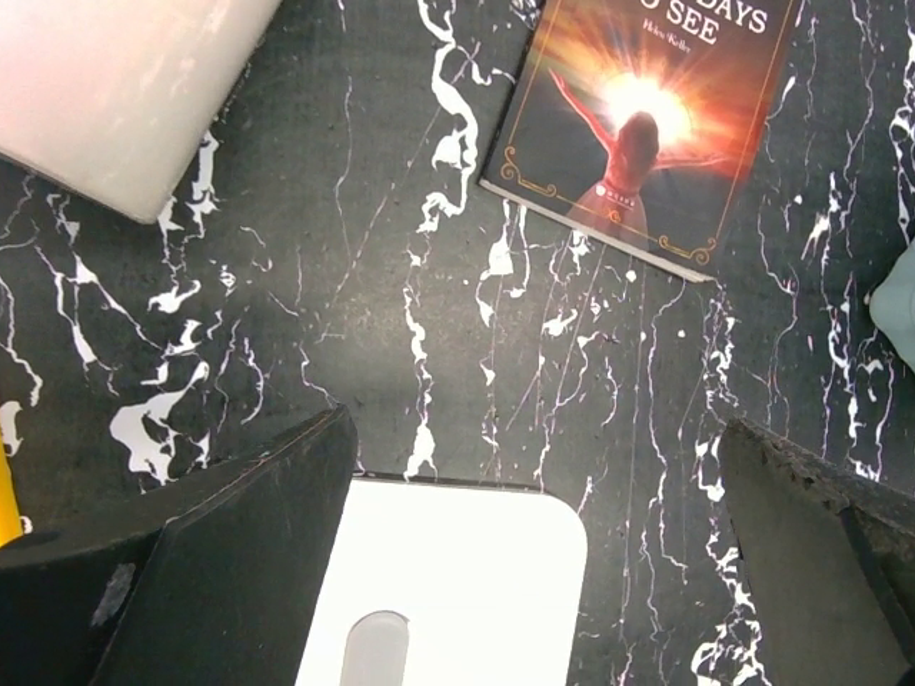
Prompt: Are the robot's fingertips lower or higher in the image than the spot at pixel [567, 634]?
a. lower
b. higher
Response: b

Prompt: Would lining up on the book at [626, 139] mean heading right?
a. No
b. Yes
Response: b

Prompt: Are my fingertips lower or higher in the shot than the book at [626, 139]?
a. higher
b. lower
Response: b

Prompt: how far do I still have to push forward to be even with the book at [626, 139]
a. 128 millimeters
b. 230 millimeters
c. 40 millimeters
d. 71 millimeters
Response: b

